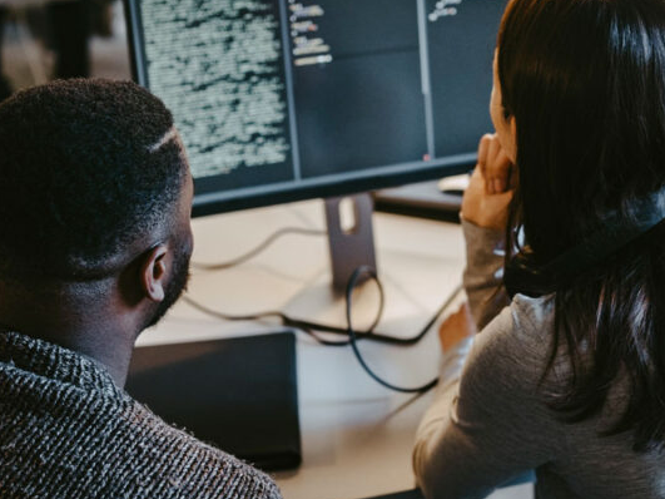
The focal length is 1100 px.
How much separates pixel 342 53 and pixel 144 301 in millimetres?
632

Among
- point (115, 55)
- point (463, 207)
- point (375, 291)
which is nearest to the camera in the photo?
point (463, 207)

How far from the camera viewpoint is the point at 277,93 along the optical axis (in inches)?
54.9

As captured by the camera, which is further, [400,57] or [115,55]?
[115,55]

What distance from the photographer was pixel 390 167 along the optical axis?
4.78ft

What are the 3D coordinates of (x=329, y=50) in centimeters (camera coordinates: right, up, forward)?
(0, 25, 139)

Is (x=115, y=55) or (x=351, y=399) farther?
(x=115, y=55)

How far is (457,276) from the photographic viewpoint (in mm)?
1578

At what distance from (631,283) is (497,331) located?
4.9 inches

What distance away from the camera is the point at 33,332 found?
0.82 meters

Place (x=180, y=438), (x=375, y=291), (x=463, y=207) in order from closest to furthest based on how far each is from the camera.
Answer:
(x=180, y=438)
(x=463, y=207)
(x=375, y=291)

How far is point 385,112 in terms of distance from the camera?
1.44 metres

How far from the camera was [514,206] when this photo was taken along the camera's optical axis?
3.45ft

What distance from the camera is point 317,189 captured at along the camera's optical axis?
4.72 ft

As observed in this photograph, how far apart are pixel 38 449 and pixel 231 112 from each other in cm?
73

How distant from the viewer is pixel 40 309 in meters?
0.81

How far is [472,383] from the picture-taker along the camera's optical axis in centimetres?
102

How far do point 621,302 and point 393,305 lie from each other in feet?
1.96

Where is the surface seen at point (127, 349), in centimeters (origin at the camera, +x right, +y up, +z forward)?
(-16, -8, 87)

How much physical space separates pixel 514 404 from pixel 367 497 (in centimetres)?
26

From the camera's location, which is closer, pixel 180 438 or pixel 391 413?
pixel 180 438

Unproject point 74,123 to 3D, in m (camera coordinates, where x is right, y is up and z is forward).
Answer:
(-0.18, 0.09, 0.78)

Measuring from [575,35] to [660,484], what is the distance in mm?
396
